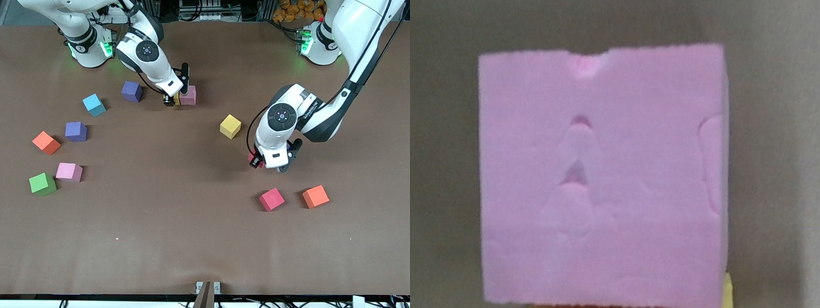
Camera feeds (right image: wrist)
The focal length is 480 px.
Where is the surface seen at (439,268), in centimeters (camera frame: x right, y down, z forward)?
(-6.8, 4.5, 19.3)

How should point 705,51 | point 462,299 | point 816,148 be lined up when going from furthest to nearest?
point 462,299 > point 816,148 > point 705,51

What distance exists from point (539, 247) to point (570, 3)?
10.0 centimetres

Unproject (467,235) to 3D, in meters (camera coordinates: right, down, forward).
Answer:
(-0.056, 0.032, 0.190)

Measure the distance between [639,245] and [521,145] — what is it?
0.116 feet

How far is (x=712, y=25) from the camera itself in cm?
16.5

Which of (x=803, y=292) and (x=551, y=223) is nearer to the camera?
(x=551, y=223)

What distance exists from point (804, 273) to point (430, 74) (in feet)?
0.514

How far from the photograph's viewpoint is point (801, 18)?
158 mm

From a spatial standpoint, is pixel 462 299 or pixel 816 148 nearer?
pixel 816 148

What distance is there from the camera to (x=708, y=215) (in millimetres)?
105

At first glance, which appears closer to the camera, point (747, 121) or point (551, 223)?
point (551, 223)

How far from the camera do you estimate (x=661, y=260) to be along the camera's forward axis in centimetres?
10.7

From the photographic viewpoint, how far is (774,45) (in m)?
0.160

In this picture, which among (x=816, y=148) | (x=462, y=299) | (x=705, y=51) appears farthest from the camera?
(x=462, y=299)

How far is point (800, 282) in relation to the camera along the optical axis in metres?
0.157

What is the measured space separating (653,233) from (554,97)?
0.038 metres

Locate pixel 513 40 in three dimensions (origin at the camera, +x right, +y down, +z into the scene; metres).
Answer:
(-0.037, -0.041, 0.185)

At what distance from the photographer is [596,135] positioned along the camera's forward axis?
11.2 cm

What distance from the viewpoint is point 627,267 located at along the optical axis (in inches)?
4.30

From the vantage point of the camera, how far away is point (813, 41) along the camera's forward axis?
0.514ft

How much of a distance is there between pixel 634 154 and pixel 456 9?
11.8cm
